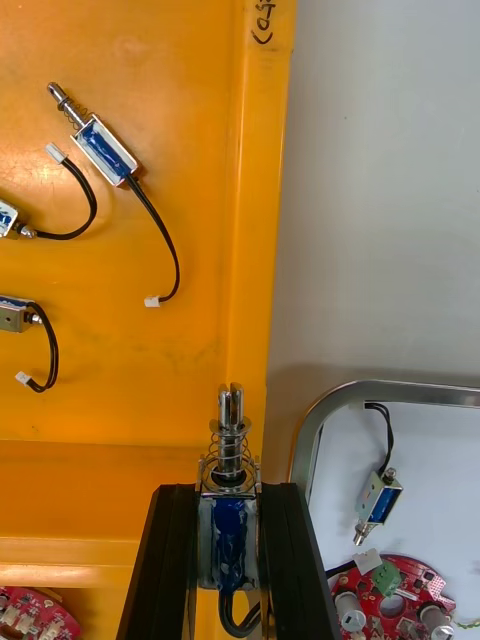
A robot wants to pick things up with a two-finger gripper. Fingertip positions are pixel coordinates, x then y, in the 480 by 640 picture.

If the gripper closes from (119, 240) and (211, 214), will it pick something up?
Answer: Yes

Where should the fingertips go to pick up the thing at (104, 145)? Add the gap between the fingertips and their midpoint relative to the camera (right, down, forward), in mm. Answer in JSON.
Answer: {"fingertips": [[131, 236], [198, 217]], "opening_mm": 36, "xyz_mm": [-33, -42, 200]}

